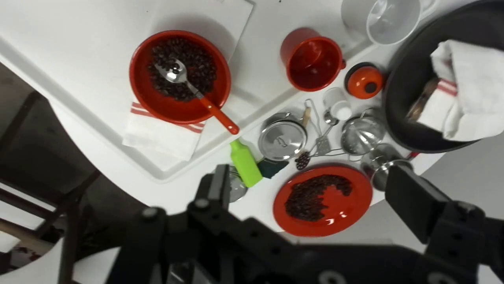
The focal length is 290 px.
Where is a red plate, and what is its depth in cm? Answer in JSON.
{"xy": [283, 197], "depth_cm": 66.9}
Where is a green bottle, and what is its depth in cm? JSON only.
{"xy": [245, 163], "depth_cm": 57.9}
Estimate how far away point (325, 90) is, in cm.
56.1
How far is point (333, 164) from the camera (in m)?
0.66
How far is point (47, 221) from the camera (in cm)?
99.2
